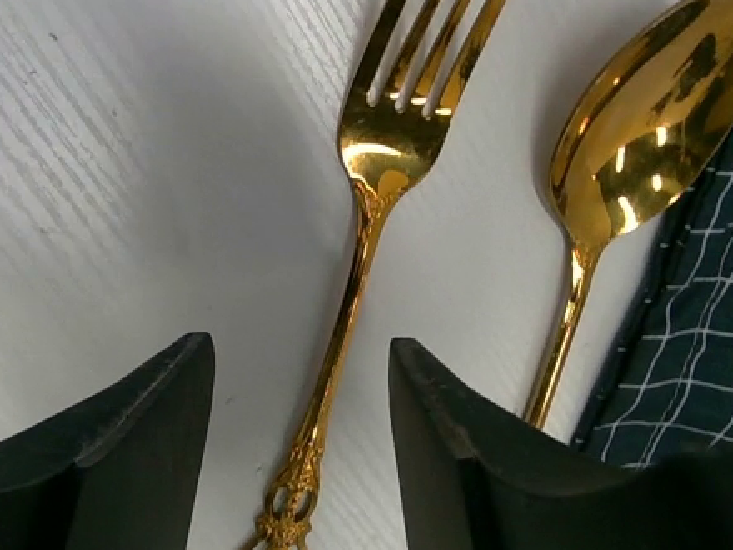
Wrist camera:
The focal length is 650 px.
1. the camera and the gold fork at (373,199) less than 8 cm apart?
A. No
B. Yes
A
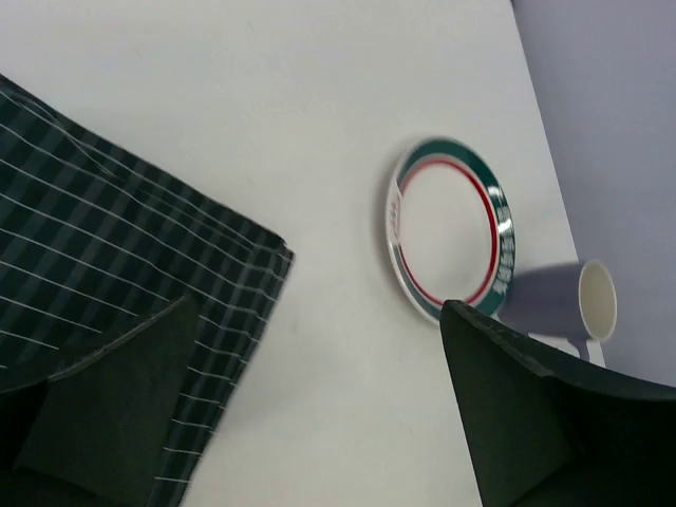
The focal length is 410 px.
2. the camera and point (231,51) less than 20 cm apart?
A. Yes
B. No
B
